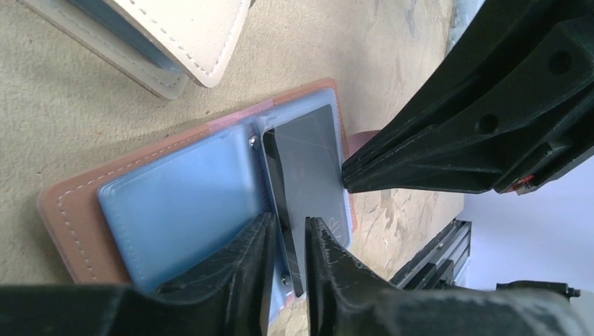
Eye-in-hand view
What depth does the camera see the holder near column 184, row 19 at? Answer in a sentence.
In this image, the depth of the holder near column 184, row 19 is roughly 3.4in.
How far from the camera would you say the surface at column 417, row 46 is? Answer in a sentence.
Relative to the camera, the surface at column 417, row 46 sits at a depth of 13.3in.
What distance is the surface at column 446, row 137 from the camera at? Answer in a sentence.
The depth at the surface at column 446, row 137 is 5.8in.
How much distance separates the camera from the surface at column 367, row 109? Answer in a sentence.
Relative to the camera, the surface at column 367, row 109 sits at a depth of 9.8in.
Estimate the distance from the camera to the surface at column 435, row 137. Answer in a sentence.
Along the camera's viewing axis, the surface at column 435, row 137 is 5.9in out.
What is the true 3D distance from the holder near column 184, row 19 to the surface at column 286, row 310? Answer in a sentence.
A straight line from the holder near column 184, row 19 to the surface at column 286, row 310 would be 6.0in long.
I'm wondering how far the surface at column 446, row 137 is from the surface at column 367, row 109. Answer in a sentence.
The surface at column 367, row 109 and the surface at column 446, row 137 are 4.2in apart.
